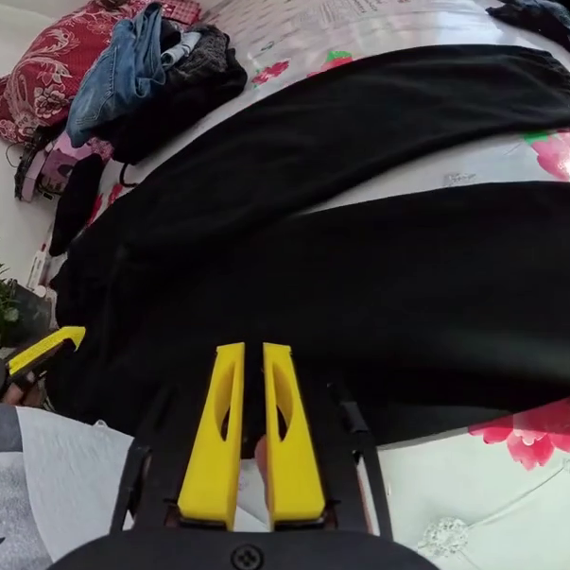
**Question:** Of the surface at x=459, y=318 and the surface at x=150, y=326, which is a longer way from the camera?
**Answer:** The more distant is the surface at x=150, y=326.

**Question:** In this photo, does the surface at x=288, y=134 lie less than 200 millimeters from the point the shot was taken from? Answer yes or no.
**Answer:** no

**Question:** As seen in the photo, which lies farther from the camera: the surface at x=318, y=204 or the surface at x=21, y=329?
**Answer:** My answer is the surface at x=21, y=329.

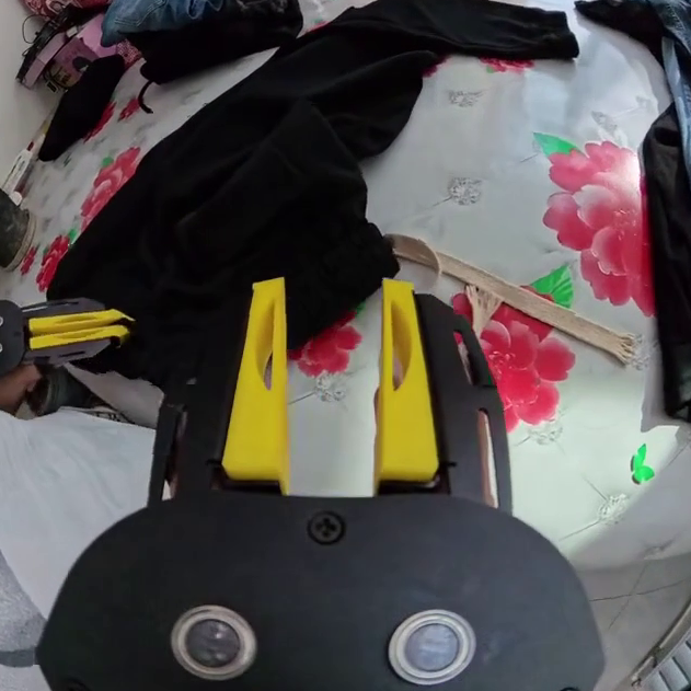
**Question:** Of the surface at x=116, y=89 and the surface at x=158, y=134, which is a longer way from the camera?
**Answer:** The more distant is the surface at x=116, y=89.

**Question:** In this photo, does the surface at x=483, y=126 lie less than 700 millimeters from the point the shot was taken from? Answer yes or no.
**Answer:** yes

**Question:** As seen in the photo, which lies farther from the camera: the surface at x=287, y=16 or the surface at x=579, y=228?
**Answer:** My answer is the surface at x=287, y=16.

